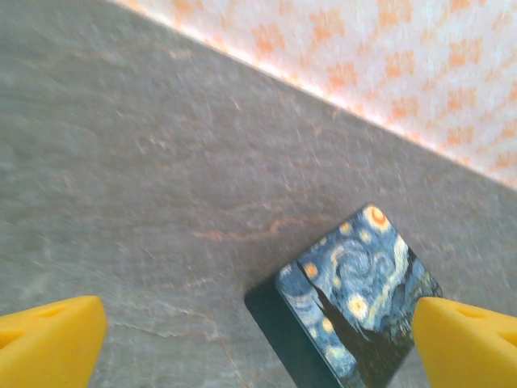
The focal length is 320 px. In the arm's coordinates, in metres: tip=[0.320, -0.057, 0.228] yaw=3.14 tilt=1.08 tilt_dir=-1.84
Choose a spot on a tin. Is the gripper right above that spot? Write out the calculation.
Tin: pixel (355, 300)
Going straight down, the gripper lands at: (144, 364)
Gap right in the picture ~ 0.166 m
Gap up in the picture ~ 0.052 m
Picture right, in the arm's axes = (cos(yaw), sin(yaw)) = (cos(3.14), sin(3.14)) = (-1.000, 0.002)
Picture up, in the arm's axes = (-sin(yaw), cos(yaw)) = (-0.002, -1.000)
Move = gap right * picture right + gap up * picture up = 0.166 * (-1.000, 0.002) + 0.052 * (-0.002, -1.000) = (-0.166, -0.052) m
New position = tip + move = (0.320, -0.057) + (-0.166, -0.052) = (0.154, -0.109) m
Length of the move = sqrt((-0.166)**2 + (-0.052)**2) = 0.174 m
Lined up (within 0.02 m)? 0.174 >= 0.02, so no
